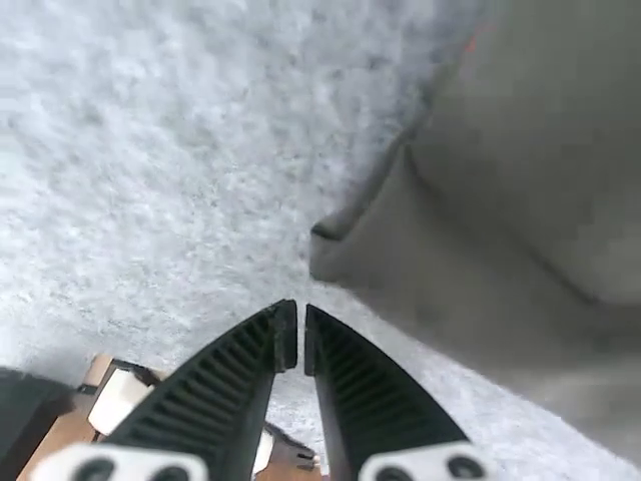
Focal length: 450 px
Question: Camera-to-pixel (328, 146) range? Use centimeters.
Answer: It's 12.2 cm away.

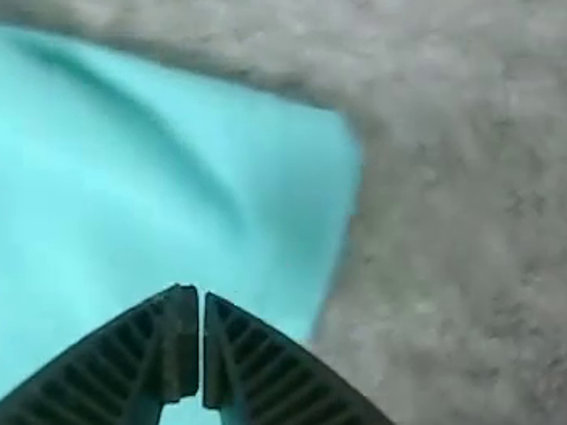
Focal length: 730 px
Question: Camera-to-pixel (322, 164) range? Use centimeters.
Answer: It's 15.5 cm away.

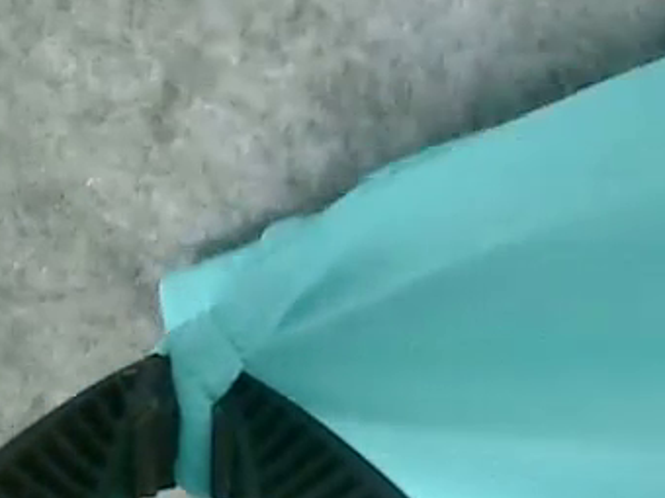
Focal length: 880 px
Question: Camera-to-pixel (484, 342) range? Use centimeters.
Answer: It's 15.9 cm away.

